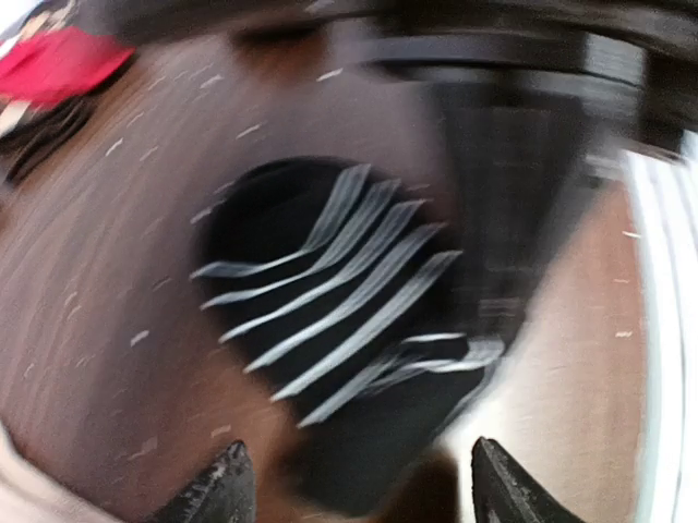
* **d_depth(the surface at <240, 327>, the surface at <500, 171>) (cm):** 4.1
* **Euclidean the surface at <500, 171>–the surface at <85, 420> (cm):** 15.3
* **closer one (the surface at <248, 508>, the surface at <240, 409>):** surface at <248, 508>
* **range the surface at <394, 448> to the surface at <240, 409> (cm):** 5.0
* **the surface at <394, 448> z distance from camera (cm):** 10.6
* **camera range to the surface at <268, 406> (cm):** 10.9
